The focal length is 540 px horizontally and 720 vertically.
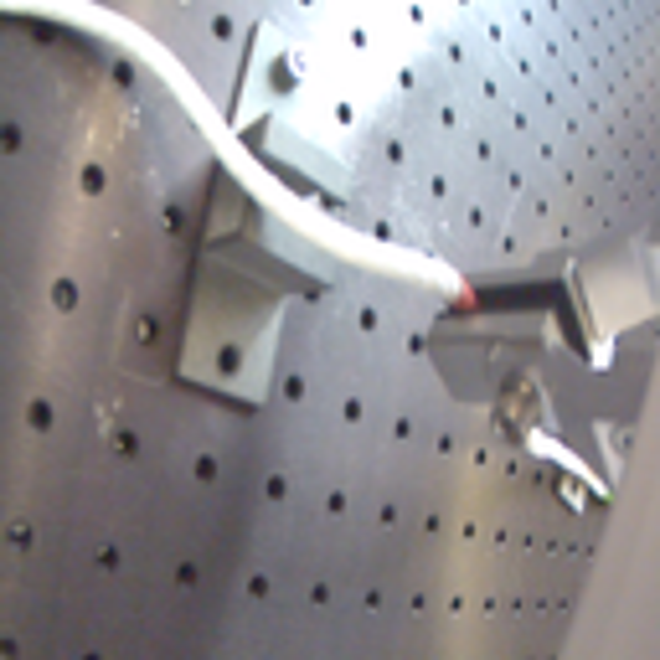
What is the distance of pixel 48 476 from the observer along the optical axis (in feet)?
0.412

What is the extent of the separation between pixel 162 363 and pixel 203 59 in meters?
0.069

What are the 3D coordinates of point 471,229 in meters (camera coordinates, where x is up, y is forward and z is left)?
(0.033, 0.219, -0.057)

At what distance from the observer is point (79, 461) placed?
131 mm

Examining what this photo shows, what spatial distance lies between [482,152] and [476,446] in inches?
3.85

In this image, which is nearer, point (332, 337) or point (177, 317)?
point (177, 317)

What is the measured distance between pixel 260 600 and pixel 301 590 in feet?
0.051

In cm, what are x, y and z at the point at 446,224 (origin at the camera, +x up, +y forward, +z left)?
(3.3, 21.0, -4.4)

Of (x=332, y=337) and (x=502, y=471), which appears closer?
(x=332, y=337)

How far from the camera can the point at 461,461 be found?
217mm

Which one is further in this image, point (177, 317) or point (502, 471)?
point (502, 471)

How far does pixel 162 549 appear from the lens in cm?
14.4

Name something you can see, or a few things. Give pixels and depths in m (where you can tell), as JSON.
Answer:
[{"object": "white cable", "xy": [311, 229]}, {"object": "grey bracket", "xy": [260, 244], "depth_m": 0.135}]

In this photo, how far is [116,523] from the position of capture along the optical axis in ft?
0.447

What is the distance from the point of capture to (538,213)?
25.4cm

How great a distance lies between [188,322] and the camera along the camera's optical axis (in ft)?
0.479

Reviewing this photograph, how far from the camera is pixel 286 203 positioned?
0.422ft

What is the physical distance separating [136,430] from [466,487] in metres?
0.138
